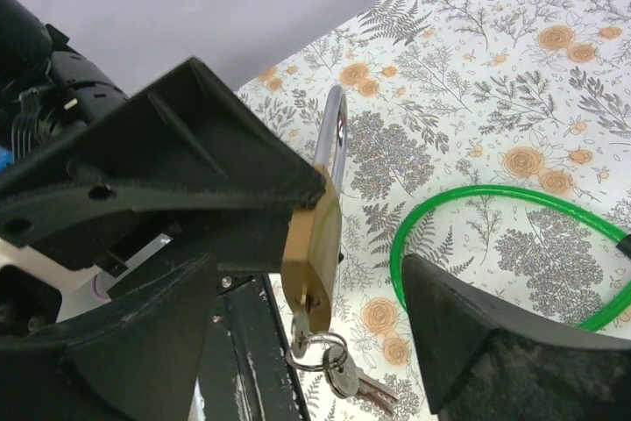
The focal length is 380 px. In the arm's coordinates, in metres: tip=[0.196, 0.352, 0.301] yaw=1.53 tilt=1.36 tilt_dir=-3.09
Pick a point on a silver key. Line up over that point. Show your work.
Silver key: pixel (299, 331)
Going straight down, the gripper lands at: (309, 261)
Gap right in the picture ≈ -0.007 m
Gap up in the picture ≈ -0.025 m
Picture right, in the arm's axes = (cos(yaw), sin(yaw)) = (cos(1.53), sin(1.53)) = (0.041, 0.999)
Picture up, in the arm's axes = (-sin(yaw), cos(yaw)) = (-0.999, 0.041)
Move = gap right · picture right + gap up · picture up = -0.007 · (0.041, 0.999) + (-0.025) · (-0.999, 0.041) = (0.025, -0.008) m
Goal = tip + move = (0.196, 0.352) + (0.025, -0.008) = (0.221, 0.344) m
Distance to move = √(0.025² + (-0.008)²) = 0.026 m
Lined up to begin with (within 0.02 m)? 0.026 ≥ 0.02, so no
